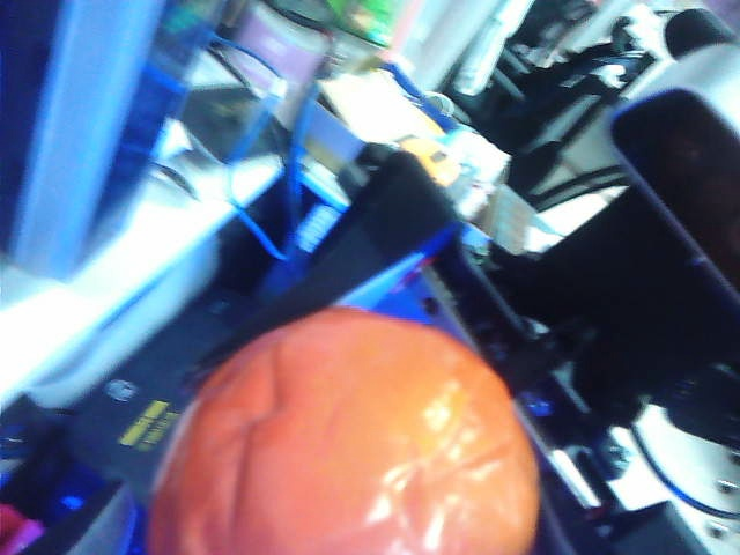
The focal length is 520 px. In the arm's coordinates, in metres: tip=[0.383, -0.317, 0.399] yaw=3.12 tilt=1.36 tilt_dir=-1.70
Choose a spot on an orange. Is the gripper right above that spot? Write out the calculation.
Orange: pixel (347, 439)
Going straight down, the gripper lands at: (328, 489)
Error right in the picture ≈ -0.006 m, ignoring height (the point only appears right of the landing spot because of the viewpoint)
Error up in the picture ≈ -0.002 m
Picture right, in the arm's axes = (cos(yaw), sin(yaw)) = (cos(3.12), sin(3.12)) = (-1.000, 0.022)
Picture up, in the arm's axes = (-sin(yaw), cos(yaw)) = (-0.022, -1.000)
Move = error right · picture right + error up · picture up = -0.006 · (-1.000, 0.022) + (-0.002) · (-0.022, -1.000) = (0.006, 0.002) m
Target = tip + move = (0.383, -0.317) + (0.006, 0.002) = (0.389, -0.315) m
Length of the move = √(0.006² + 0.002²) = 0.006 m
Lined up (within 0.02 m)? 0.006 < 0.02, so yes
